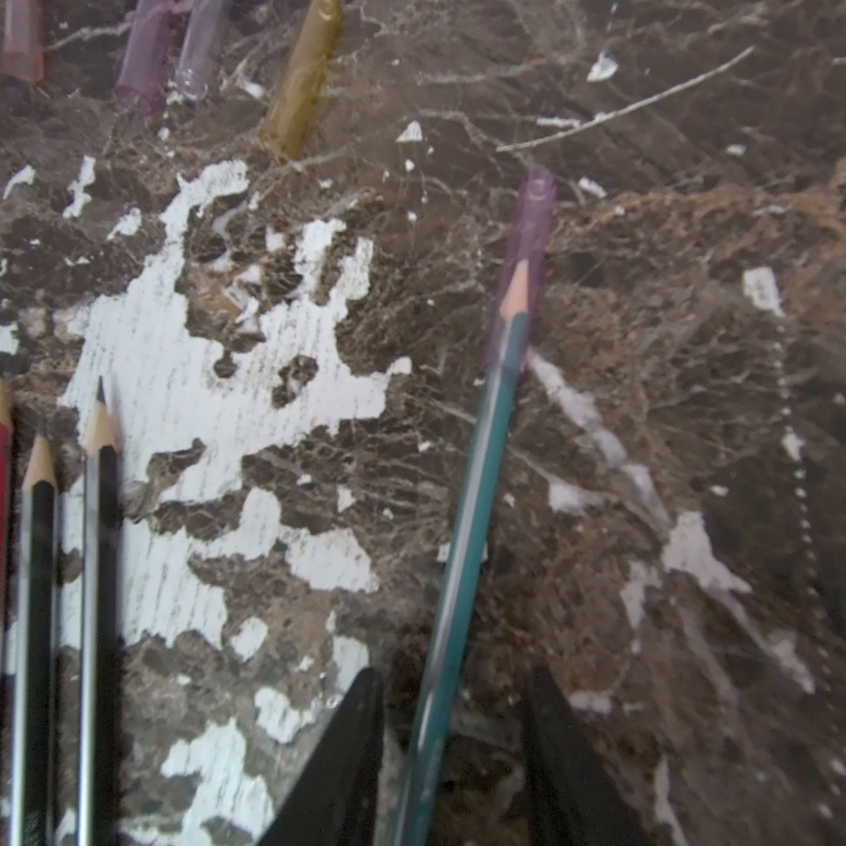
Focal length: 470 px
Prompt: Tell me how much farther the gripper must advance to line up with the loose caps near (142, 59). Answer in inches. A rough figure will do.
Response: 5 in.

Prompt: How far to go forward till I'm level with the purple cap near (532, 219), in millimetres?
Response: 64 mm.

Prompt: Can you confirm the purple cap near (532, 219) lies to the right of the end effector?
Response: Yes.

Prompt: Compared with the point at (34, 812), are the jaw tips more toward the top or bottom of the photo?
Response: Top.

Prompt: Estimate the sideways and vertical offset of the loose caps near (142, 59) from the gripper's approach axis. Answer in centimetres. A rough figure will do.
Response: Left 10 cm and up 12 cm.

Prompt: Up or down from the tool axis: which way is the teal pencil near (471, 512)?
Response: Up.

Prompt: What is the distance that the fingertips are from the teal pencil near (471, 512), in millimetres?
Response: 34 mm.

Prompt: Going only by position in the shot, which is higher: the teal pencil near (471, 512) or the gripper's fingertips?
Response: The teal pencil near (471, 512).

